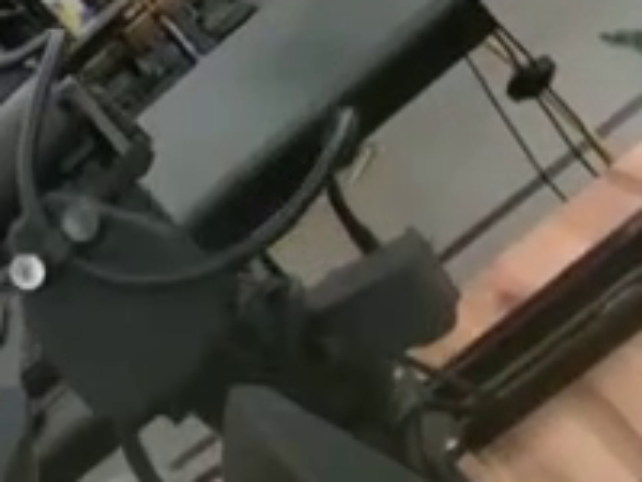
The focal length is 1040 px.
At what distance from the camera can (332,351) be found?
0.411 metres

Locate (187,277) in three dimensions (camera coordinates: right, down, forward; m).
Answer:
(-0.044, 0.012, 0.345)

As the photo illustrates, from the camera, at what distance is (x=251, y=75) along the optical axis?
45.56 inches

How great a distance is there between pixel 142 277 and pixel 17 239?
44mm

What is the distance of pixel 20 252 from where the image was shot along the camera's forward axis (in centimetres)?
33.6

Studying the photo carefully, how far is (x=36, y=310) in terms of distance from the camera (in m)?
0.337

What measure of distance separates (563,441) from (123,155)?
0.343 metres

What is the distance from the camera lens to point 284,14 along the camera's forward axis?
51.80 inches

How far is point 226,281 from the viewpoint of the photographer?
1.181 feet

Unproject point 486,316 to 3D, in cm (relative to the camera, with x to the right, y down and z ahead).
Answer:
(10.9, 5.3, 78.5)

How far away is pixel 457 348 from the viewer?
0.774 metres

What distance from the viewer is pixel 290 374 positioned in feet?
1.293

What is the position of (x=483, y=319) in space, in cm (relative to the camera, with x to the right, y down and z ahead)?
(10.7, 5.5, 78.5)

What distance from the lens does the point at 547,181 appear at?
2.878 meters
